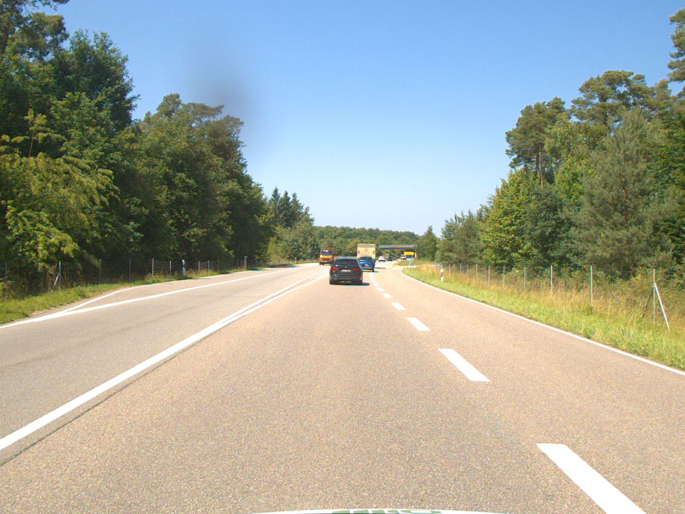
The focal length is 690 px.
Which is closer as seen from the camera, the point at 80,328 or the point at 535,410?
the point at 535,410

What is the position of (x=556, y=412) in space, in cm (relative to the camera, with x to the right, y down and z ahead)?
(213, 148, 688)

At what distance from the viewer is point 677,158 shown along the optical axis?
136 ft

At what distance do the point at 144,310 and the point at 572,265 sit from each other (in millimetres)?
30845

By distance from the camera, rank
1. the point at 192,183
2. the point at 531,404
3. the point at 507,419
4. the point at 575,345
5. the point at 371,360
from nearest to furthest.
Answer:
the point at 507,419, the point at 531,404, the point at 371,360, the point at 575,345, the point at 192,183

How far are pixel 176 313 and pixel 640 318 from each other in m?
11.8

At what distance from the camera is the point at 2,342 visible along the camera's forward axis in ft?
37.2

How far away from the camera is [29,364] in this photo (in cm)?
925

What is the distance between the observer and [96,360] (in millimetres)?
9718

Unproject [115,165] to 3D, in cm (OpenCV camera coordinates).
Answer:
(-1227, -474, 3752)

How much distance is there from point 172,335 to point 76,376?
4.40 m

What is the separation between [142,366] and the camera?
9.32 m

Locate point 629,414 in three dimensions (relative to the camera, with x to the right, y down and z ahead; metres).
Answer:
(2.91, 1.52, 6.99)

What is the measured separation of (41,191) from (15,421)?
27607 mm

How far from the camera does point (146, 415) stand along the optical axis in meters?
6.57

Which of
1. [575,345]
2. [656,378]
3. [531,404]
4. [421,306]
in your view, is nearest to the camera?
[531,404]

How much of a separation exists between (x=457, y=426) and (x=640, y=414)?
6.99 feet

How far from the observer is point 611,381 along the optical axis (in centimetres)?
889

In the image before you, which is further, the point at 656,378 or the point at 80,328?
the point at 80,328

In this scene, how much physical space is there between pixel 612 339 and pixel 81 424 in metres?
10.6

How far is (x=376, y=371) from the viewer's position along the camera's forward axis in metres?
9.28

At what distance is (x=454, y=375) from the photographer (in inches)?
353
